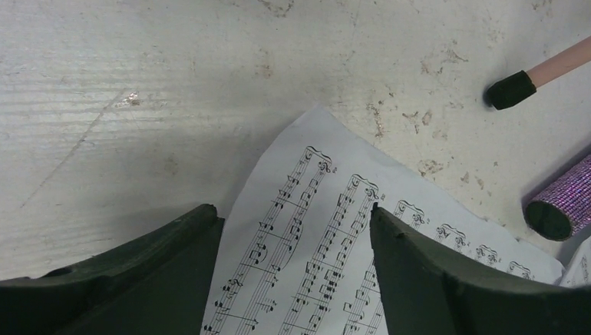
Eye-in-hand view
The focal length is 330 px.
> How far does pixel column 285, row 9 lie from the point of view of this shot?
Around 17.2 centimetres
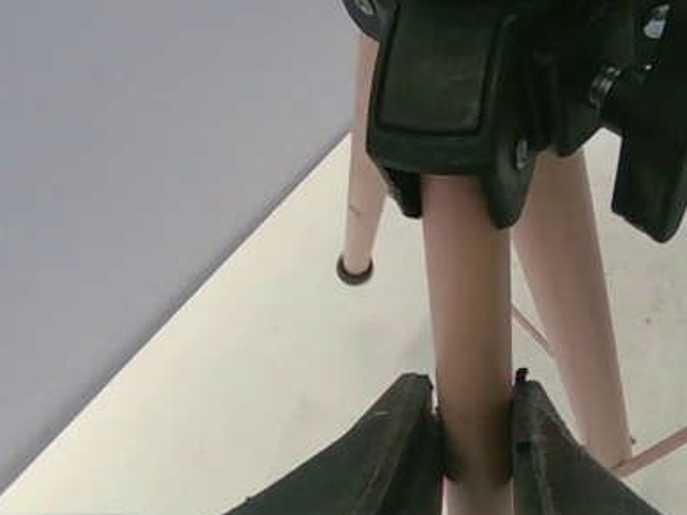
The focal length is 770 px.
> How far does pixel column 321, row 402 lie from the point of view of this shot?
Around 49.3 centimetres
